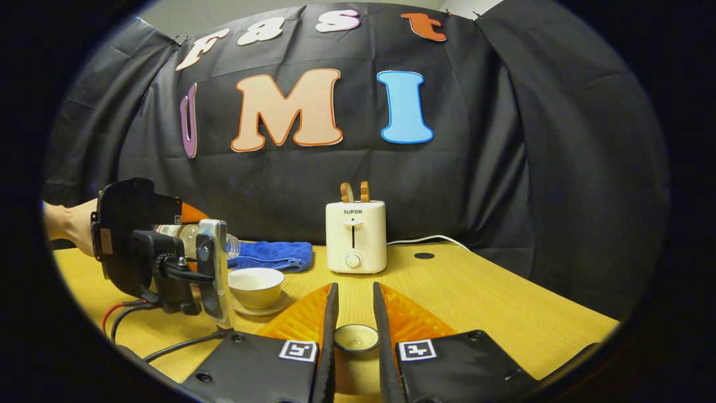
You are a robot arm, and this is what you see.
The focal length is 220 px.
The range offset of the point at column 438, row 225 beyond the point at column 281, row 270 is 8 inches.
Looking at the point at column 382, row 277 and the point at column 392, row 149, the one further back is the point at column 392, row 149.
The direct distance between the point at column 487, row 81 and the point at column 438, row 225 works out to 25 inches.
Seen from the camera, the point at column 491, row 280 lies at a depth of 13 inches.
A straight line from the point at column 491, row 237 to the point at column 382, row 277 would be 18 inches long.
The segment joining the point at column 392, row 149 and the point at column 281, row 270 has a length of 20 inches.
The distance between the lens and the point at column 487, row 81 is 22 inches.
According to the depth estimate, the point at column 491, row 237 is 24 inches from the camera.
